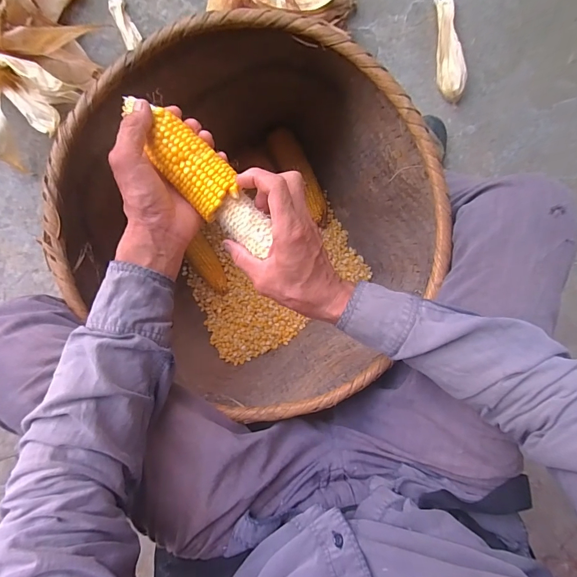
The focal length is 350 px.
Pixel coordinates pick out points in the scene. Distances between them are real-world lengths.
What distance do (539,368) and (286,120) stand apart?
1.980 feet

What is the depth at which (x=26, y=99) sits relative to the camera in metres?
0.715

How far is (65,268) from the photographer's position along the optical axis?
1.293 ft

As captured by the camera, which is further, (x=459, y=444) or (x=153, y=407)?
(x=459, y=444)

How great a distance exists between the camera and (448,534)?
318 mm

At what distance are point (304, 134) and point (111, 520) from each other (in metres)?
0.690

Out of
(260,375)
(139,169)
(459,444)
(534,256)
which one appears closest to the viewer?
(139,169)

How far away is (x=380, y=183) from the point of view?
1.936 ft

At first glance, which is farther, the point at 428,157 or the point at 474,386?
the point at 428,157

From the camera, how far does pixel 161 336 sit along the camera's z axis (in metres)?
0.324

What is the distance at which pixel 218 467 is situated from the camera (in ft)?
1.199

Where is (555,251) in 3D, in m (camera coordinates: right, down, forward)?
(0.261, -0.036, 0.351)

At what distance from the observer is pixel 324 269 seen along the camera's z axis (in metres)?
0.348

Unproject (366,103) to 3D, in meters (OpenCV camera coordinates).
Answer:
(0.111, -0.263, 0.510)

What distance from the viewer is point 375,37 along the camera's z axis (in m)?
0.808

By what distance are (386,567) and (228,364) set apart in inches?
19.85

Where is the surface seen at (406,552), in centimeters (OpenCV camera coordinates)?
(10.1, 22.5, 29.6)

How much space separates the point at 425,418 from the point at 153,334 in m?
0.318

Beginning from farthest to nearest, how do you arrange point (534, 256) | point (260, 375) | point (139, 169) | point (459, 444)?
point (260, 375) → point (459, 444) → point (534, 256) → point (139, 169)

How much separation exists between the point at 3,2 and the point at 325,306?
874 mm

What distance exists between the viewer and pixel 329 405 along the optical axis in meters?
0.419

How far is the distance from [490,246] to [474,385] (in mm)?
141
